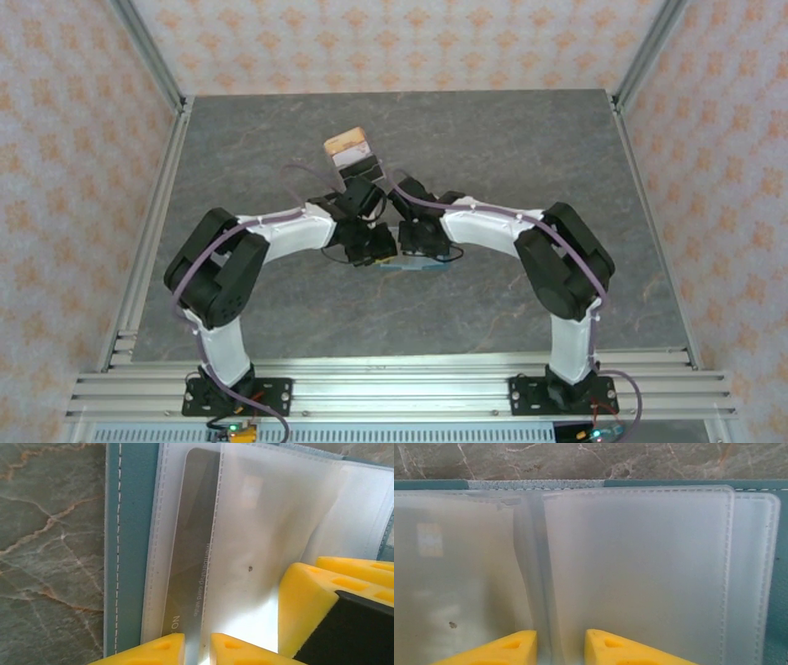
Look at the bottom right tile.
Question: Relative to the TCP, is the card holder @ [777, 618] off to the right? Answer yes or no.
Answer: Yes.

